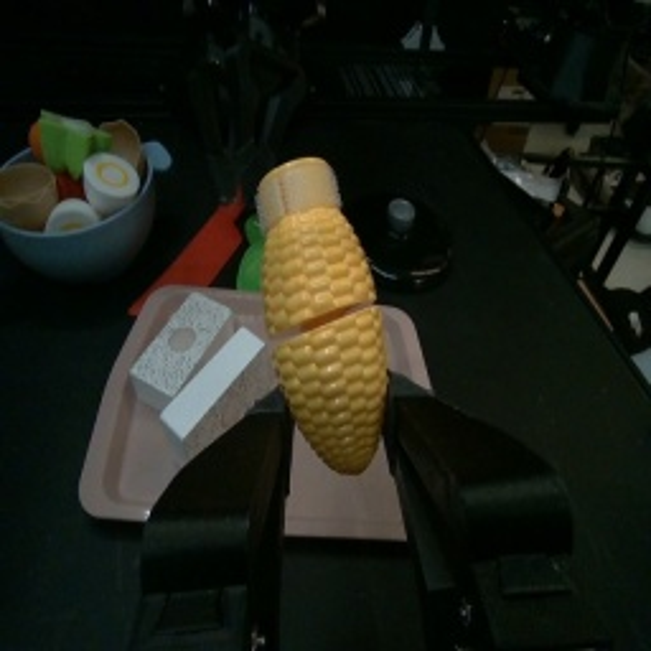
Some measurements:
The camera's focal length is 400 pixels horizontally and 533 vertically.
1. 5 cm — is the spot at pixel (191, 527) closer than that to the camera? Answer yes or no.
No
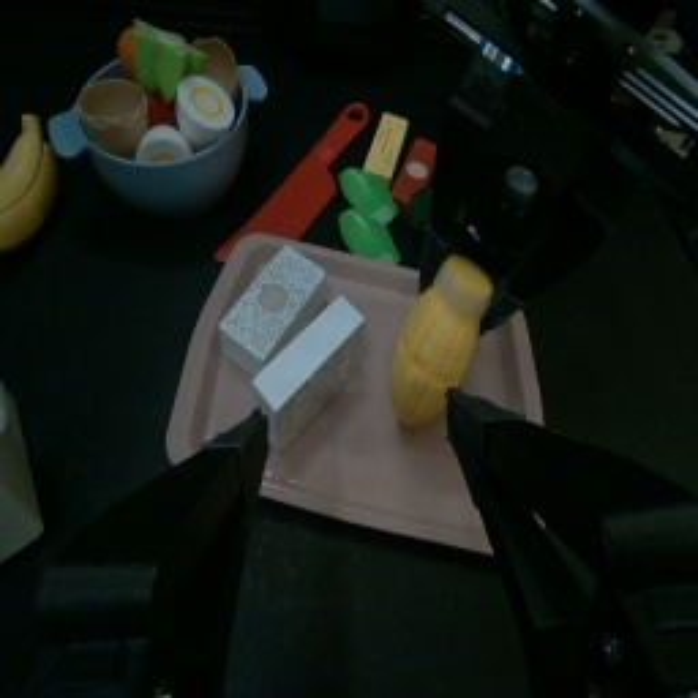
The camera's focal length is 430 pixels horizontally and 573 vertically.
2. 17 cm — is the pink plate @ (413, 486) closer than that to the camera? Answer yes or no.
No
